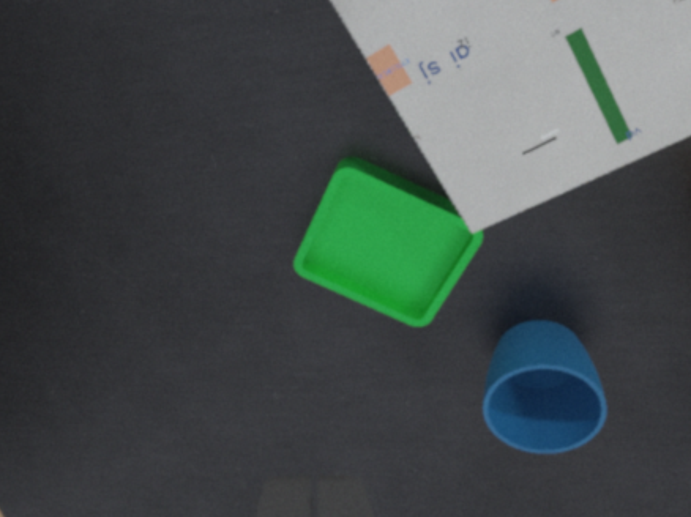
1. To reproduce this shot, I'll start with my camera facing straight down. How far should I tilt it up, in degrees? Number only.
33
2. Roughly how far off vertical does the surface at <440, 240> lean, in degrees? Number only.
90
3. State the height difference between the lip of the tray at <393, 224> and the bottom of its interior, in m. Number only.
0.01
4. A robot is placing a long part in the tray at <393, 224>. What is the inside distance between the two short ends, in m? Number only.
0.07
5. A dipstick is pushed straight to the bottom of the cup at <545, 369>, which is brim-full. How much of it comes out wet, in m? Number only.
0.04
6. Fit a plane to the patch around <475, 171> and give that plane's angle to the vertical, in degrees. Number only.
90
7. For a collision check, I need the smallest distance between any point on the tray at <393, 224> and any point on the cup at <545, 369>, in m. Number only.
0.04
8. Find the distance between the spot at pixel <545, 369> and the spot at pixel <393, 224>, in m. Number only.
0.13
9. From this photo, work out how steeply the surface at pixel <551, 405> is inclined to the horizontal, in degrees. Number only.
79
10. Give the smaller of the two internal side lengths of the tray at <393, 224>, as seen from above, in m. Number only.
0.06
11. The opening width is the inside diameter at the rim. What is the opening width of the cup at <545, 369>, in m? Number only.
0.06
